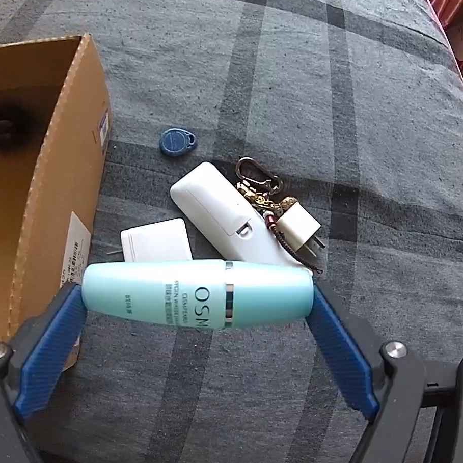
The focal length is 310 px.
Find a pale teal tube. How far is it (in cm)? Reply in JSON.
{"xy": [181, 293], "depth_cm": 10.5}
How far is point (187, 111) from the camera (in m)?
0.294
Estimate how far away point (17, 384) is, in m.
0.060
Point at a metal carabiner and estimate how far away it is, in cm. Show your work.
Location: (272, 185)
Opposite edges: (236, 162), (278, 191)
Span in pixels = √((278 − 236)² + (191 − 162)²) = 51 px
Physical span ≈ 4.6 cm
Depth = focal length × physical span ÷ span in pixels = 310 × 4.6 ÷ 51 = 28.0 cm
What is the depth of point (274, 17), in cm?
35.2
